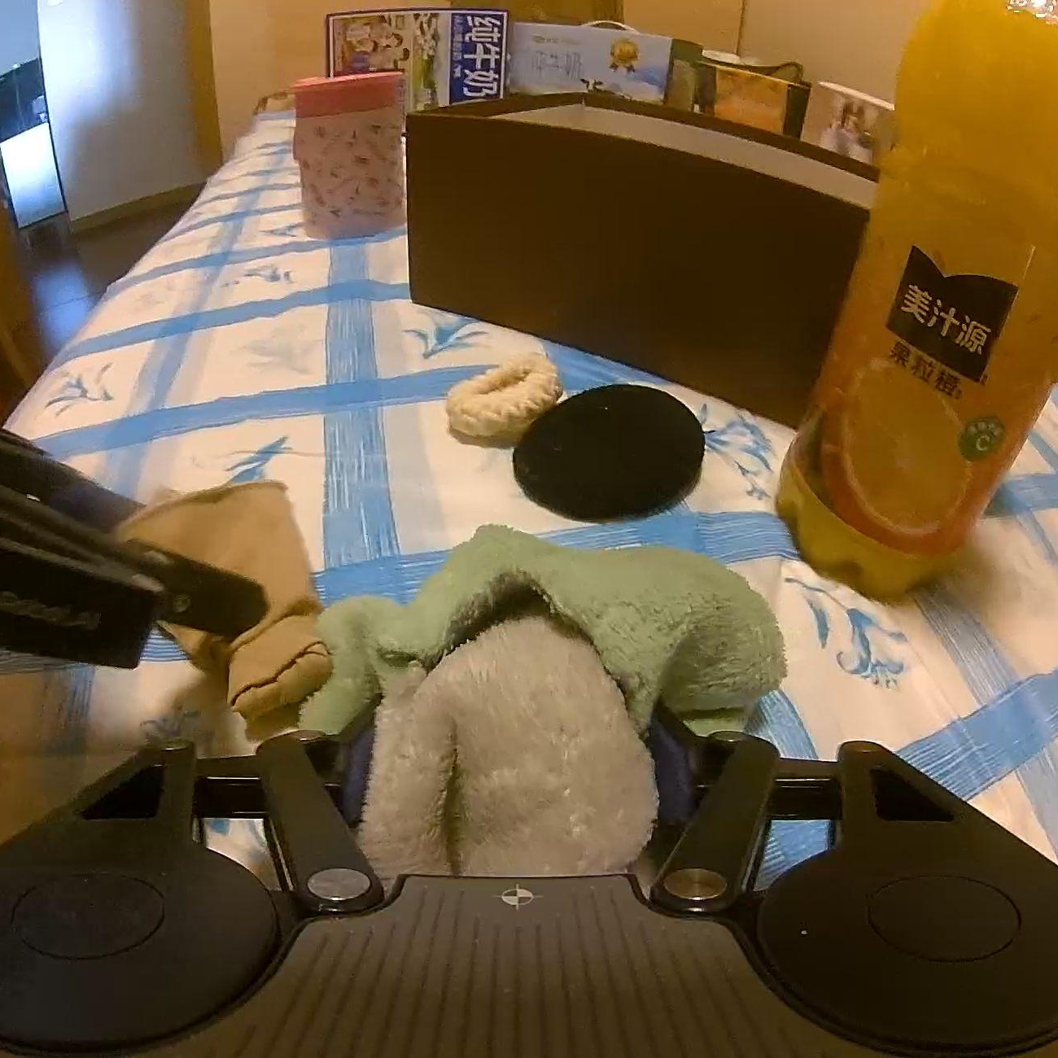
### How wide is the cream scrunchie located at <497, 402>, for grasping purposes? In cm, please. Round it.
5 cm wide.

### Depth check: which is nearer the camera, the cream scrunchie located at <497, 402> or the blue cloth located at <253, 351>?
The cream scrunchie, it seems.

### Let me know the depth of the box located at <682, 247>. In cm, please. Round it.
Depth: 24 cm.

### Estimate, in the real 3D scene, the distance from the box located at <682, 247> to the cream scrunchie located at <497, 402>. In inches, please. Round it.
~4 in

